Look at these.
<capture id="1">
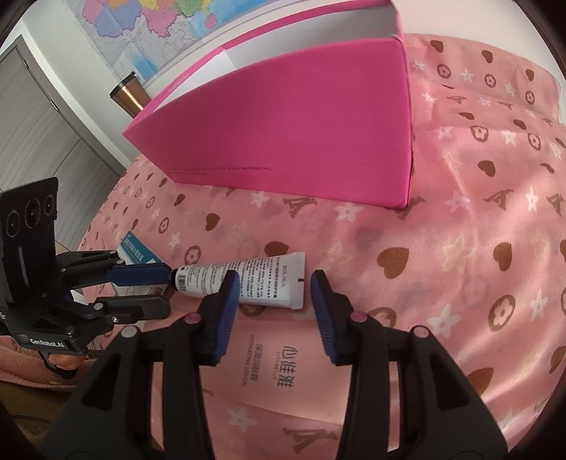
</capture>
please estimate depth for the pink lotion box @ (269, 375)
around 3.4 in
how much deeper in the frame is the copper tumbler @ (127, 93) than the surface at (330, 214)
around 8.4 in
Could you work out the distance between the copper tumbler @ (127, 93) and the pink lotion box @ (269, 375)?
around 23.0 in
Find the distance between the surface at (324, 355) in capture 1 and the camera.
around 3.4 in
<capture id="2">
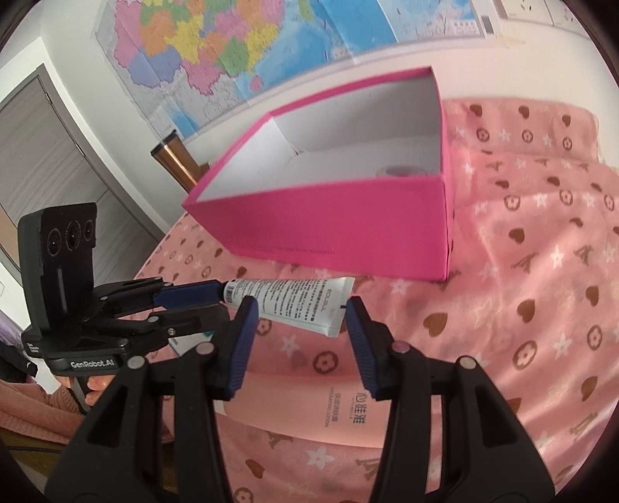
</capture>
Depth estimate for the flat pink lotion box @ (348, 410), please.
around 4.8 in
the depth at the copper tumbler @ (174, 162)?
around 19.4 in
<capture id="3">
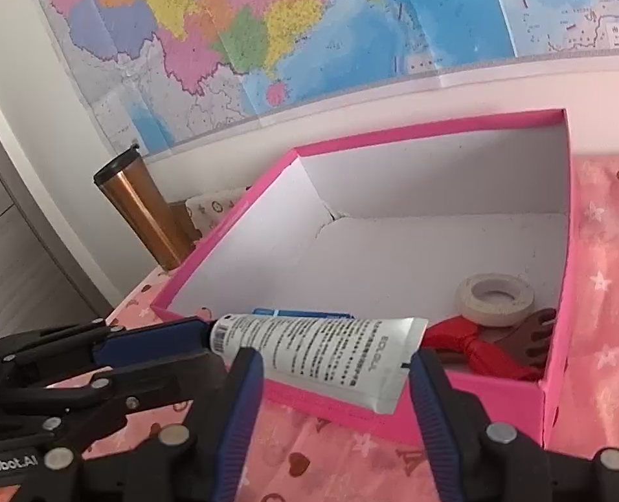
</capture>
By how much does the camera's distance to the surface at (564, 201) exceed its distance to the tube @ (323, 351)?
around 6.5 in
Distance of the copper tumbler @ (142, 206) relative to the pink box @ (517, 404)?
around 21.8 in
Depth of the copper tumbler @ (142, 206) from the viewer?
around 22.0 in
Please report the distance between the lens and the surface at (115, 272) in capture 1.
around 5.5 in
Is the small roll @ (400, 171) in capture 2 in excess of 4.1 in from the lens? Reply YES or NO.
YES
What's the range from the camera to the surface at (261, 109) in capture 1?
around 4.0 in
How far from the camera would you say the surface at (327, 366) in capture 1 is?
around 3.3 in
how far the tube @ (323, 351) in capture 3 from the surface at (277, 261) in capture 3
around 11.5 in
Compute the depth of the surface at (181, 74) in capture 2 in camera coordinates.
around 16.4 in
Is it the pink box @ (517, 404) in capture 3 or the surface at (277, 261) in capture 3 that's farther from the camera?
the surface at (277, 261) in capture 3
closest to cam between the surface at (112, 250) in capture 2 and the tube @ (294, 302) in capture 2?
the tube @ (294, 302) in capture 2
